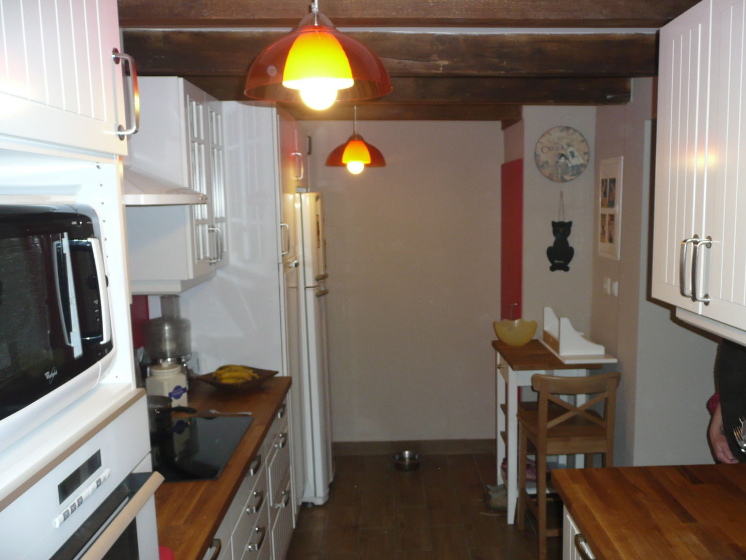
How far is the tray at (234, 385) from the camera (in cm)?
292.6
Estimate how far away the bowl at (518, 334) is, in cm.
388.6
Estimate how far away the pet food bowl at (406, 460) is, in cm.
441.5
